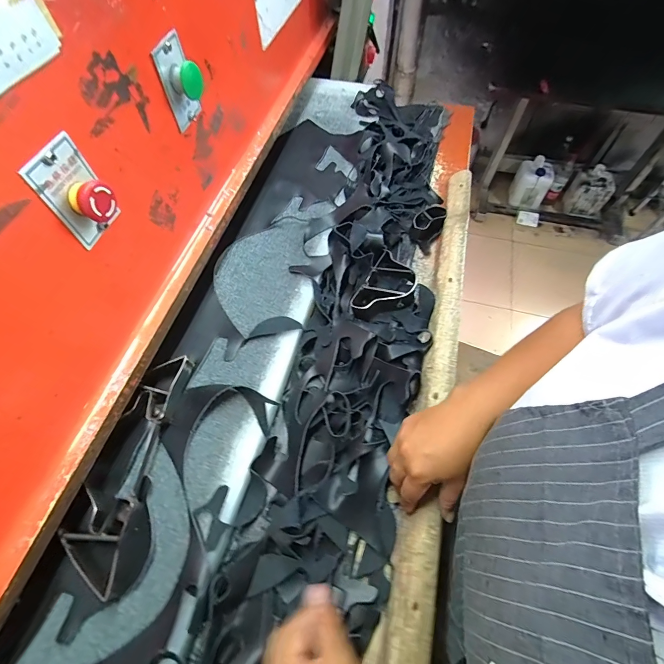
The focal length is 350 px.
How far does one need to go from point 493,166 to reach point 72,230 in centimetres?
219.8

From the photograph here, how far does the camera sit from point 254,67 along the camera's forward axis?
0.612m

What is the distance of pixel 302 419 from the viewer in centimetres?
47.3

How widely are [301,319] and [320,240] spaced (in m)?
0.162

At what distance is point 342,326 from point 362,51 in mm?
937

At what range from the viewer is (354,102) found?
32.30 inches

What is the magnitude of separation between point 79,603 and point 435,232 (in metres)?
0.699

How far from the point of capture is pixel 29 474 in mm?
336

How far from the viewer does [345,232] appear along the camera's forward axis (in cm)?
61.5

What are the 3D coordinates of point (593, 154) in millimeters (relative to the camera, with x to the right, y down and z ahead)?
(1354, -919, 1813)

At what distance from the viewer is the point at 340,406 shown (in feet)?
1.583

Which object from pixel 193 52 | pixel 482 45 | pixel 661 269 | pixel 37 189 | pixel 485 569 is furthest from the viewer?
pixel 482 45

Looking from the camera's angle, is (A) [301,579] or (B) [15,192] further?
(A) [301,579]

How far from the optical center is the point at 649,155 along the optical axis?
1850mm

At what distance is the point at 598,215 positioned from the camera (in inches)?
73.51

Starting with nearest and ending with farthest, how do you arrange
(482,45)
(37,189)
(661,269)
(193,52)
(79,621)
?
(661,269)
(37,189)
(79,621)
(193,52)
(482,45)

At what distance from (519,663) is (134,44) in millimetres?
592

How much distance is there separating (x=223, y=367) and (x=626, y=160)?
2.362m

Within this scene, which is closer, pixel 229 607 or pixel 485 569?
pixel 485 569

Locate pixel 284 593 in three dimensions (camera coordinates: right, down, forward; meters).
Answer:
(-0.052, 0.286, 0.382)

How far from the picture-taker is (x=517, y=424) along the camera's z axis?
10.48 inches

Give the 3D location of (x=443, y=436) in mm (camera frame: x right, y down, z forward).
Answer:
(112, 105, 351)

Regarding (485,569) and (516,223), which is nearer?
(485,569)
